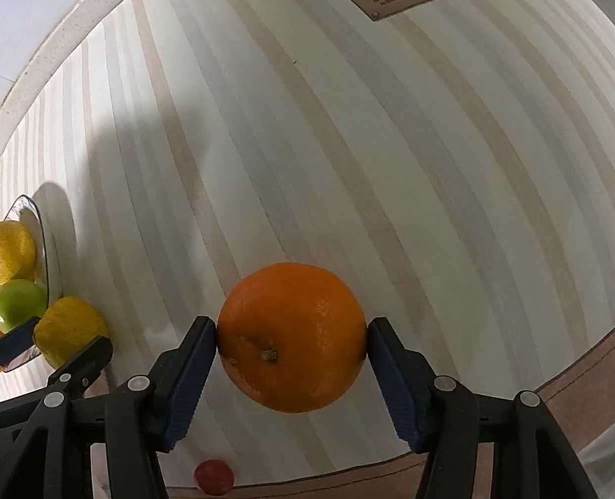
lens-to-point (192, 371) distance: 84 millimeters
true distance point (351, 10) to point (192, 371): 208 millimeters
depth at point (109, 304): 189 millimeters
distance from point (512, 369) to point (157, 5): 386 millimeters
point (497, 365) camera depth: 124 millimeters
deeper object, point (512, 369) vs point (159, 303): point (159, 303)
